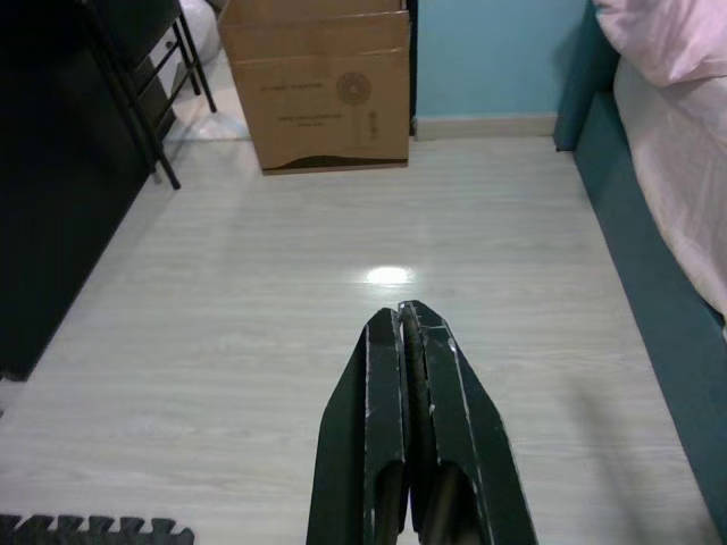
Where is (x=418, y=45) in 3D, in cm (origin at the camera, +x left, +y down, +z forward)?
(-13.1, -56.7, 117.9)

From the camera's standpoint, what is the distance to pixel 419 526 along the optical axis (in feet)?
0.240

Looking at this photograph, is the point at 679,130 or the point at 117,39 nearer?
the point at 679,130

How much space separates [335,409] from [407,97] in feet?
3.764

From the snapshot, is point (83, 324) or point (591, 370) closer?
point (591, 370)

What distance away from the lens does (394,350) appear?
0.271 ft

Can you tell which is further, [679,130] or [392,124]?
[392,124]

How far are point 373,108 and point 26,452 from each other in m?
1.029

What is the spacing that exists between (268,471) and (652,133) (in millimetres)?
939

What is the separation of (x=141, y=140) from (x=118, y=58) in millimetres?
239

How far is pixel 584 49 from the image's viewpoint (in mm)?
1094

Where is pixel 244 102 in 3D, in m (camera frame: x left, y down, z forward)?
(0.297, -0.408, 1.138)

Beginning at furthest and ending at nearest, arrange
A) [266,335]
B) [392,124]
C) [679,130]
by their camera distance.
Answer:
[392,124] → [266,335] → [679,130]

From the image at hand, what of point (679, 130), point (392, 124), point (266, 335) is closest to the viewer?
point (679, 130)

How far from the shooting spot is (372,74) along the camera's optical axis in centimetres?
108.2

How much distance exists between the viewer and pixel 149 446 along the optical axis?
867 mm

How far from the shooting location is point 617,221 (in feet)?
3.359

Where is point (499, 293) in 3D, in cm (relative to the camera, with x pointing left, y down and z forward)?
(-28.5, 5.0, 100.7)

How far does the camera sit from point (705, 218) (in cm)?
74.0

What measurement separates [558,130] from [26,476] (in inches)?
57.22

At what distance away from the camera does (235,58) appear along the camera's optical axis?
1050 millimetres

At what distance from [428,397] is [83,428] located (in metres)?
1.038

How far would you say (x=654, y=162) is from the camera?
2.829 feet
